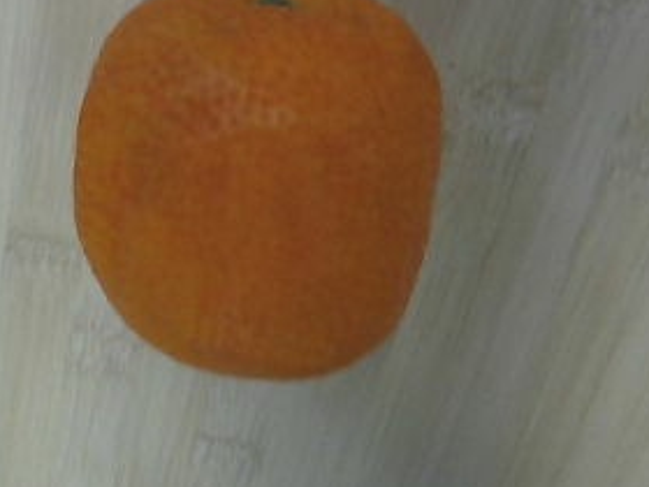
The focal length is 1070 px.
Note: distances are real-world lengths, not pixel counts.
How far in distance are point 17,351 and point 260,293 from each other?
0.082 m

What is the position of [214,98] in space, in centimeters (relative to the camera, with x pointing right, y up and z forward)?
(-1.6, 2.1, 15.1)

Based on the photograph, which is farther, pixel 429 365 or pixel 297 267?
pixel 429 365

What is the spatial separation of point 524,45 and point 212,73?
0.209ft

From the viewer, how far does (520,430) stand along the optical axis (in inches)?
9.13

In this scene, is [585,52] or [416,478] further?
[416,478]

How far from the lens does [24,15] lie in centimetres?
18.0

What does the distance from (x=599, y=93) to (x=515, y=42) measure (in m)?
0.019

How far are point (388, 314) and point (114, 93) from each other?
0.056 meters

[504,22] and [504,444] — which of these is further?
[504,444]

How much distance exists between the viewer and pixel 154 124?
154mm

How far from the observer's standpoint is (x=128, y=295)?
0.167 metres

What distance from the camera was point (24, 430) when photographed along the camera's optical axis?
227 mm

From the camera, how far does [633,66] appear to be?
7.61 inches

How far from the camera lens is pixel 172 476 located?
0.235m

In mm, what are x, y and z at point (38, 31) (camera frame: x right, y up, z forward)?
(-50, 37, 181)

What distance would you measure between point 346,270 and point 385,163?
0.055ft

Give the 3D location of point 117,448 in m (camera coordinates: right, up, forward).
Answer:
(-0.045, -0.044, 0.231)

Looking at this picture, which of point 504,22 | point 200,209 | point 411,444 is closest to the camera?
point 200,209

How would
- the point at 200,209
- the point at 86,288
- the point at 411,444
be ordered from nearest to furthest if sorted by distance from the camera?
the point at 200,209 → the point at 86,288 → the point at 411,444

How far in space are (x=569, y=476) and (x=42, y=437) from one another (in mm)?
113

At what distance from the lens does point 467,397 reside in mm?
227

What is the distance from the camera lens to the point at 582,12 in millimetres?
188
